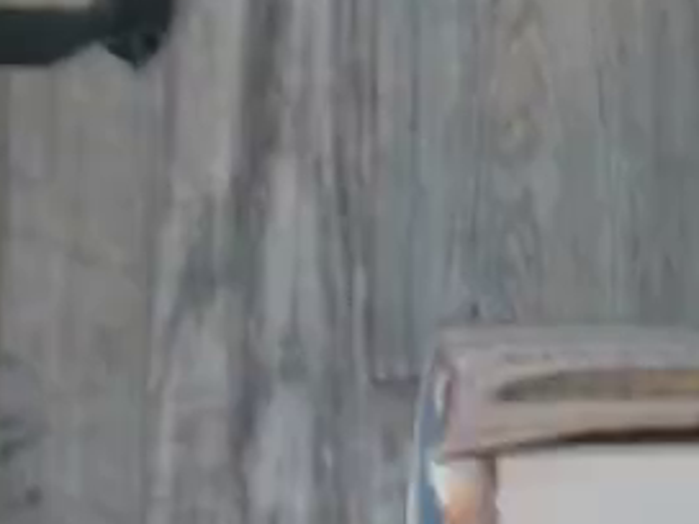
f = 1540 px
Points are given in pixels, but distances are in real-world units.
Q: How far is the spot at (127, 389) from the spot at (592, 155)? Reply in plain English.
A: About 16.3 centimeters, straight-line.
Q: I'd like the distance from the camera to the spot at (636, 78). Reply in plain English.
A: It's about 48.9 centimeters away.
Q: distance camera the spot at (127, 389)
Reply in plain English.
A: The spot at (127, 389) sits about 48.9 centimeters away.
